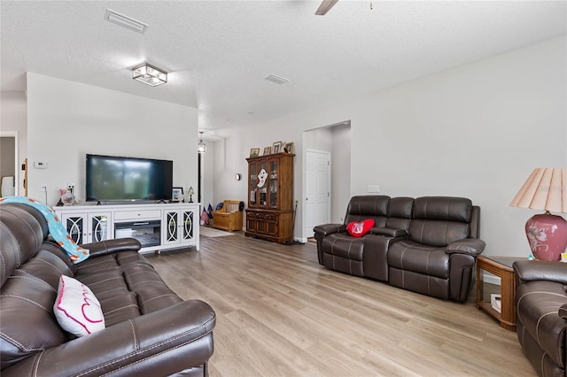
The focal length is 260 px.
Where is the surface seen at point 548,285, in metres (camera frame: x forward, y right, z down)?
(1.67, 1.68, 0.61)

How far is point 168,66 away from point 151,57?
0.27 meters

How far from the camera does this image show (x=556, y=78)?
279 cm

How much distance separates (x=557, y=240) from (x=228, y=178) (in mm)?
6961

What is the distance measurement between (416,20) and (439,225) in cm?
221

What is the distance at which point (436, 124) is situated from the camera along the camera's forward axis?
3.67 metres

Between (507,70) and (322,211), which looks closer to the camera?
(507,70)

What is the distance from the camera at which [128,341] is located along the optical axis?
0.90 metres

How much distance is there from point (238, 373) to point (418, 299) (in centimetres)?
198

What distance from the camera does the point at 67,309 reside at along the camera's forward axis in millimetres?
965

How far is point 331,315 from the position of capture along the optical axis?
7.57 ft

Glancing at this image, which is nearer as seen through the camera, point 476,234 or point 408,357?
point 408,357

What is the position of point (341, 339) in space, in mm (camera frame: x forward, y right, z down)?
(1933, 424, 1105)

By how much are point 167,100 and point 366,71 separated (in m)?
3.48

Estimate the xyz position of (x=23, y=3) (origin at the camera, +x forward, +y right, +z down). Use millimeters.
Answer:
(2287, -2250, -1606)

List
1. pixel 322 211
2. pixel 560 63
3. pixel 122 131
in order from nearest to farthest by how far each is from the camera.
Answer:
pixel 560 63, pixel 122 131, pixel 322 211

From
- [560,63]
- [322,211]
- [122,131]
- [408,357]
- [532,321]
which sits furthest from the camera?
[322,211]

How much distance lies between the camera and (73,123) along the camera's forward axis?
4.05 metres

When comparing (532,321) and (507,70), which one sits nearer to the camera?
(532,321)

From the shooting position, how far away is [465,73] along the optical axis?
3.41 metres

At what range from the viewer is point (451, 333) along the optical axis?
203 centimetres

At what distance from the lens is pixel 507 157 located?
3.08 meters

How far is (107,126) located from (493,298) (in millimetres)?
5567
